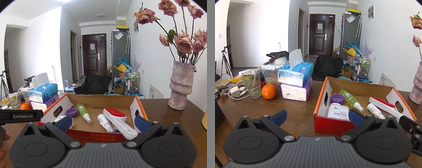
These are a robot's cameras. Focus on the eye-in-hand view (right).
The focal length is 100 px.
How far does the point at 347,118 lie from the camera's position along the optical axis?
236mm

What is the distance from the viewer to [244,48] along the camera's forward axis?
2.50 metres

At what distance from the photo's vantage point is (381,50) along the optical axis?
1292mm

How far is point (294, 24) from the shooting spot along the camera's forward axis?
2511mm

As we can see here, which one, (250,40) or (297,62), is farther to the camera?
(250,40)

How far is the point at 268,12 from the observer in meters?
1.89

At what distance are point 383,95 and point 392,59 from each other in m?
1.00

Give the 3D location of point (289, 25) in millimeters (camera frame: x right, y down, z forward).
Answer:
(-775, -1664, 2186)

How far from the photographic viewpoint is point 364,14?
70.79 inches

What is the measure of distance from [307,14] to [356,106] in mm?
4590

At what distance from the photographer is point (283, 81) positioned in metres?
0.34

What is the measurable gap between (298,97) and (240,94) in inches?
12.07

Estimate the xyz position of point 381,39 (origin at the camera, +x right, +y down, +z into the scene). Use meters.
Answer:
(1.074, -0.796, 1.233)

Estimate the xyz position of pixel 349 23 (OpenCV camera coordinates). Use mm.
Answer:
(907, -1820, 2269)

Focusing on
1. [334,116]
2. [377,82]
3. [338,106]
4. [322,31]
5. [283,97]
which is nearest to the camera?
[334,116]

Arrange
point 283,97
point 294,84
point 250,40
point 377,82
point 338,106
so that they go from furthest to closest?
1. point 250,40
2. point 377,82
3. point 283,97
4. point 294,84
5. point 338,106

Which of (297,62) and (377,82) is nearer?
(297,62)

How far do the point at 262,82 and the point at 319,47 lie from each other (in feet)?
14.35

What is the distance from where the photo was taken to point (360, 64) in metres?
1.77

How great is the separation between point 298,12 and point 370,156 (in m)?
3.61

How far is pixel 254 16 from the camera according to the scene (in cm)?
193.4

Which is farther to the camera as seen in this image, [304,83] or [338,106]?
[304,83]

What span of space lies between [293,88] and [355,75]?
184.8cm
